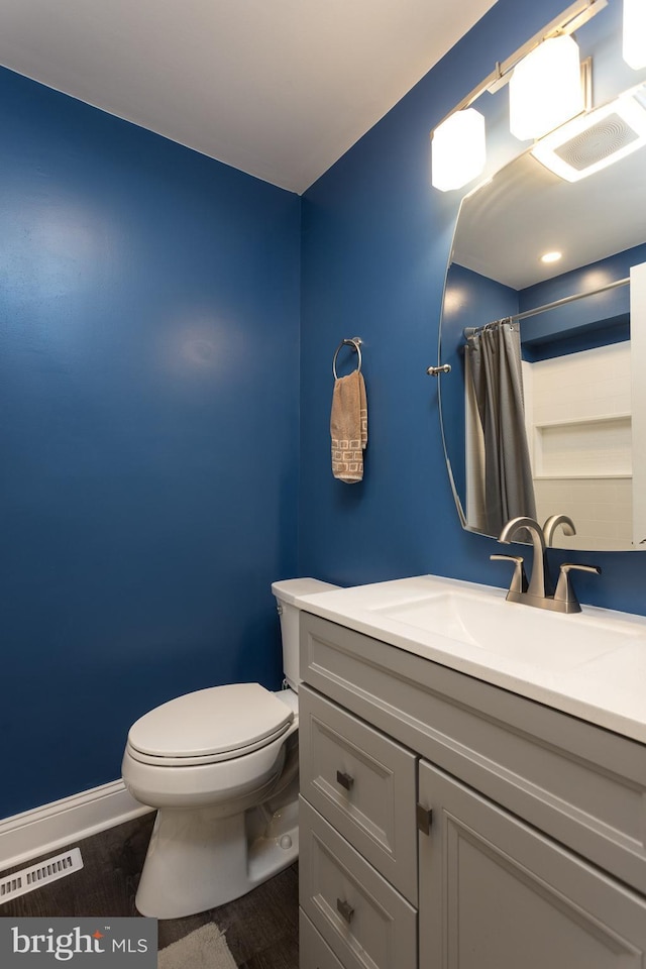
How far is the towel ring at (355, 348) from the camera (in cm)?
172.0
